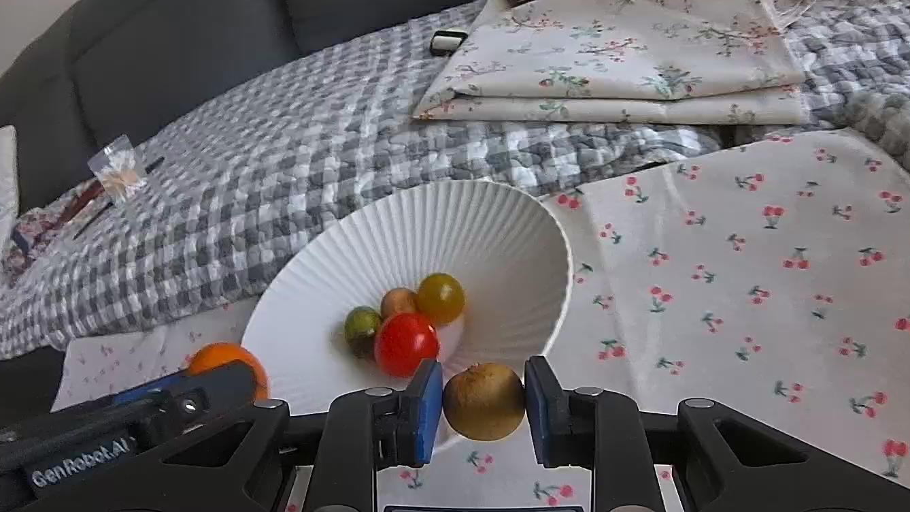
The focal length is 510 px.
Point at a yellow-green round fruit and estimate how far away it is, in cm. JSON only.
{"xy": [485, 395], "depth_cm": 12.3}
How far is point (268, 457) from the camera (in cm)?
7.2
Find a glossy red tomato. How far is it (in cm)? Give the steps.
Pixel: (407, 337)
Endpoints: (377, 362), (431, 324)
Size in the image = sqrt((431 - 377)**2 + (362 - 324)**2) = 66 px
Real size ~ 3.8 cm
Depth = focal length * real size / size in the image = 510 * 3.8 / 66 = 29.4 cm
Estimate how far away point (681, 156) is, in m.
0.319
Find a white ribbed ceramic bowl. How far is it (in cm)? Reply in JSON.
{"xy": [490, 235], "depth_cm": 32.4}
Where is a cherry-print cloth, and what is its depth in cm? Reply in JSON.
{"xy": [784, 279], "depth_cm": 24.2}
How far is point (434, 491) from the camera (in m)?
0.234
